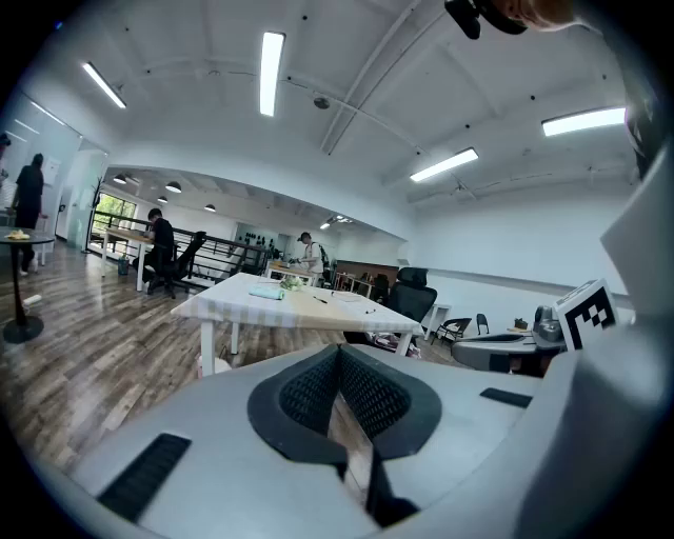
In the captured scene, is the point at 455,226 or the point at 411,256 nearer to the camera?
the point at 455,226

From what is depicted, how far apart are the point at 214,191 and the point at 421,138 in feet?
21.896

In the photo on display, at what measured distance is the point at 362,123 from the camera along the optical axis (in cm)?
227.2

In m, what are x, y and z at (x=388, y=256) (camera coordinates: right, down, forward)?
(1.719, -0.401, 5.128)

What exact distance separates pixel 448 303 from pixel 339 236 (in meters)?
4.842

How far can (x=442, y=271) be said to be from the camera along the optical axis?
351.2 cm

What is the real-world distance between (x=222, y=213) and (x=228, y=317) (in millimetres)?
6305

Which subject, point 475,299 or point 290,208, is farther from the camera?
point 290,208

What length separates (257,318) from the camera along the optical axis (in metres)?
0.613

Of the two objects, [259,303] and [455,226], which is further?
[455,226]

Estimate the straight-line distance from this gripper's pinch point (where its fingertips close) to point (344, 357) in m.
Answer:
0.016

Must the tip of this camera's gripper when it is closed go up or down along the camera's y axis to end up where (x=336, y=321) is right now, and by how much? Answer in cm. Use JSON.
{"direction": "down", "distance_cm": 20.5}

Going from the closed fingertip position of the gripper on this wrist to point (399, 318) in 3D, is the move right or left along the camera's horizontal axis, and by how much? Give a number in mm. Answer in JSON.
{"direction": "right", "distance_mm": 424}

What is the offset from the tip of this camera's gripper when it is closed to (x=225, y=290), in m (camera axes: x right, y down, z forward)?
(-0.570, 0.057, 0.603)

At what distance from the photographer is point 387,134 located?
7.884 ft

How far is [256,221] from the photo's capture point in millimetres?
5491

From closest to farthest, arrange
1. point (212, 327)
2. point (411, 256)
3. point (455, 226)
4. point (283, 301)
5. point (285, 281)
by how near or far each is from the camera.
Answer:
point (212, 327) < point (283, 301) < point (285, 281) < point (455, 226) < point (411, 256)

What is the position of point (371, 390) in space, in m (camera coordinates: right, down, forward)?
(0.018, 0.063, 0.070)

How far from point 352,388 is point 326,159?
13.784ft

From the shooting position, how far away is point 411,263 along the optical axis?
426.6cm

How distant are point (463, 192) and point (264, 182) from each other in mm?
4405

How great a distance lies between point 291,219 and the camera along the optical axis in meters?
5.941

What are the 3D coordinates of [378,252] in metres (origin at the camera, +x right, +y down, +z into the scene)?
(1.512, -0.583, 5.562)

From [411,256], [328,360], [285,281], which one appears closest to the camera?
[328,360]

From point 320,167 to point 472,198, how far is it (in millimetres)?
3684

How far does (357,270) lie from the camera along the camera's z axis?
6.327m

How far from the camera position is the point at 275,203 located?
5.497 m
